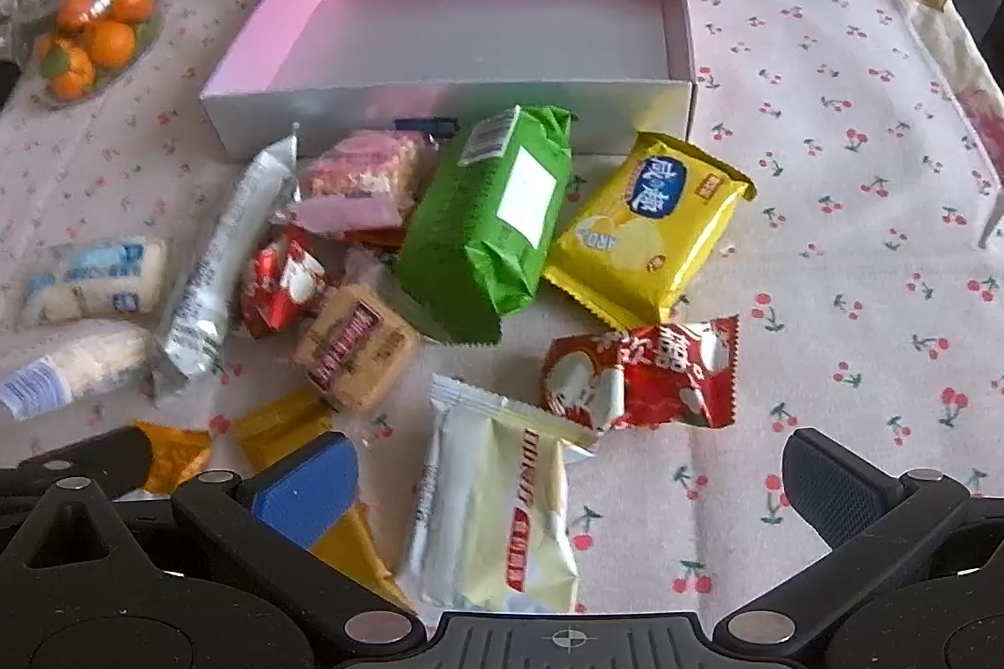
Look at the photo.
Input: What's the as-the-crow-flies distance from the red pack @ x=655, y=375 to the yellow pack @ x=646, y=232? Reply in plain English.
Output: The yellow pack @ x=646, y=232 lies at a distance from the red pack @ x=655, y=375 of about 6.4 cm.
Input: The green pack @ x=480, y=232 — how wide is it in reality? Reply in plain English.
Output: Measured across, the green pack @ x=480, y=232 comes to 5.1 cm.
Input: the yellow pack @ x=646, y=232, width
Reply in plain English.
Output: In reality, the yellow pack @ x=646, y=232 is 5.3 cm wide.
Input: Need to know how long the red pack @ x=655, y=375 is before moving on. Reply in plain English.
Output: The estimated length of the red pack @ x=655, y=375 is 6.7 cm.
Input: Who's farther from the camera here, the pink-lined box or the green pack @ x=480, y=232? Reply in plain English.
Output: In terms of distance to the camera, between the pink-lined box and the green pack @ x=480, y=232 the larger belongs to the pink-lined box.
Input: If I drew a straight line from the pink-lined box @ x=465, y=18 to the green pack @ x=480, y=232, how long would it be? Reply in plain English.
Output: Measured point to point, the pink-lined box @ x=465, y=18 and the green pack @ x=480, y=232 are 22.3 cm apart.
